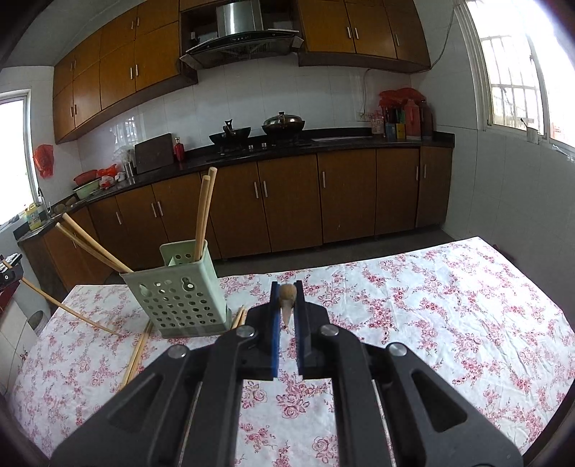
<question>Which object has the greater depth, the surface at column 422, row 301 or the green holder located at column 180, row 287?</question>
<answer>the surface at column 422, row 301</answer>
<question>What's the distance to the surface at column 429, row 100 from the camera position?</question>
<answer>about 4.6 ft</answer>
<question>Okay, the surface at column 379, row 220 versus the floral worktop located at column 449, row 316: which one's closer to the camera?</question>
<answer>the floral worktop located at column 449, row 316</answer>
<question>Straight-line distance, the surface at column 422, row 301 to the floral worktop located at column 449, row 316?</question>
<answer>about 0.2 ft</answer>
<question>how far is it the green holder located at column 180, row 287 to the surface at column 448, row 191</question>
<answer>about 6.5 ft</answer>
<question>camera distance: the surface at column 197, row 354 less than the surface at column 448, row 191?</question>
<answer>yes</answer>
